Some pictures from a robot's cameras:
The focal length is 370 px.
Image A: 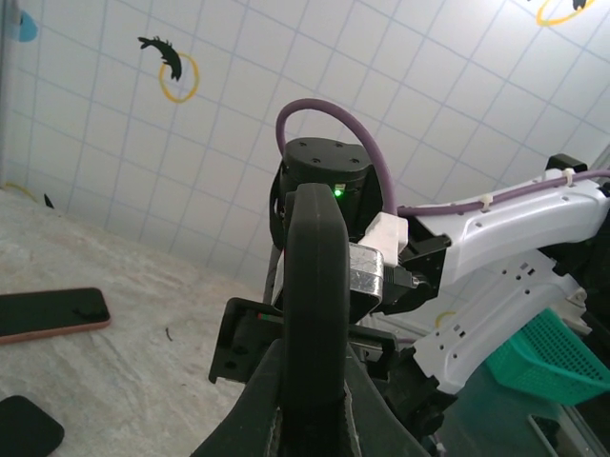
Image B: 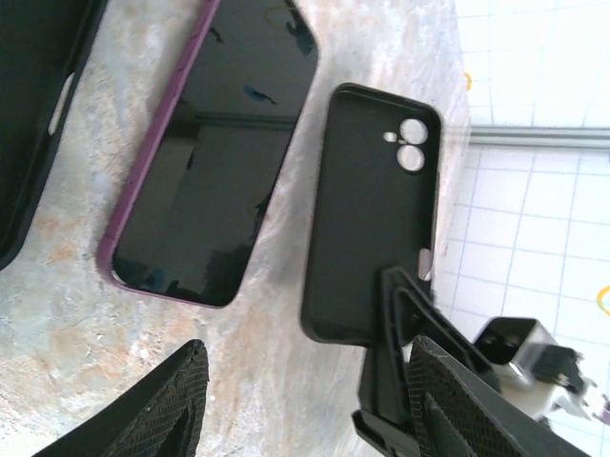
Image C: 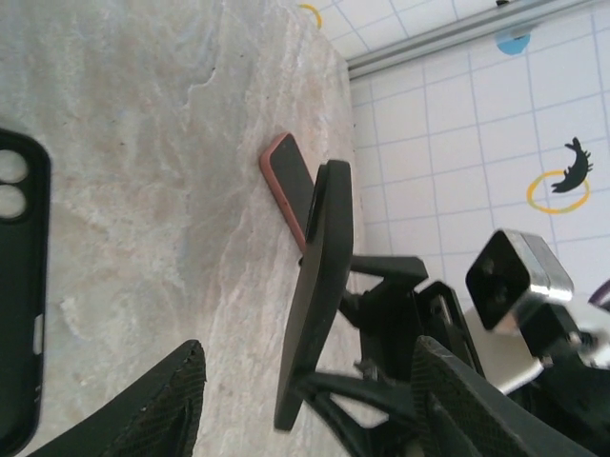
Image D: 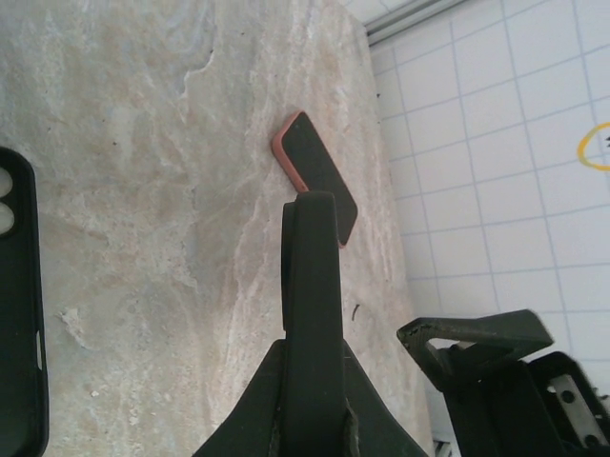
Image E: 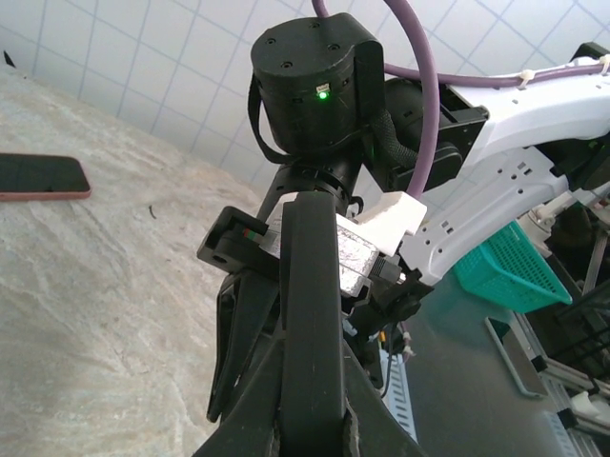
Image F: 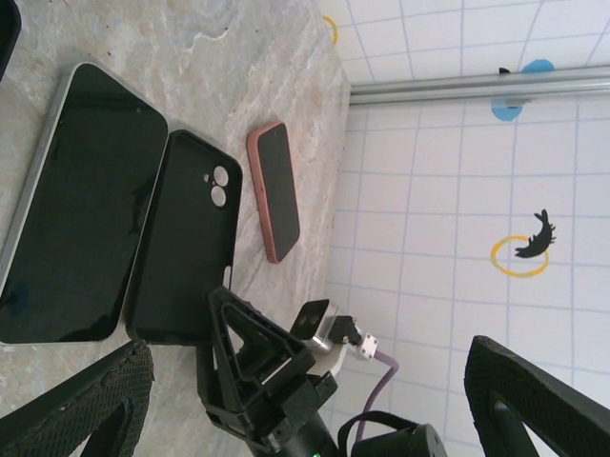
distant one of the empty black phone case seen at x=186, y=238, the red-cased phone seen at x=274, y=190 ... The red-cased phone
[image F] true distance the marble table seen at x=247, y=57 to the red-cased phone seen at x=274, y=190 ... 5 in
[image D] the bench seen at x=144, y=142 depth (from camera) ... 10 in
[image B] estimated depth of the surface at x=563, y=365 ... 8 in
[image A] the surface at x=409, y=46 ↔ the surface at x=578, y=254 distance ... 16 in
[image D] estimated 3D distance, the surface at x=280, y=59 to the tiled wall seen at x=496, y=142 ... 15 in
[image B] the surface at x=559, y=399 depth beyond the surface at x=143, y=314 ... 3 in
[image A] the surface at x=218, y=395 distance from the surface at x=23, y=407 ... 8 in
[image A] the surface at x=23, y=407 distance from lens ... 15 in
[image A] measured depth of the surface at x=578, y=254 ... 15 in
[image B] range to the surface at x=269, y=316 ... 9 in
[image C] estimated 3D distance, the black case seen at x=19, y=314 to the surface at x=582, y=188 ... 27 in
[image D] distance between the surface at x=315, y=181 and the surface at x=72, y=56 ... 9 in
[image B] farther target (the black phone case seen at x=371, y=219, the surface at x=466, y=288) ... The surface at x=466, y=288
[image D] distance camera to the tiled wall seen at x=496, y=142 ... 23 in
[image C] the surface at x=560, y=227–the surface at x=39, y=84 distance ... 26 in
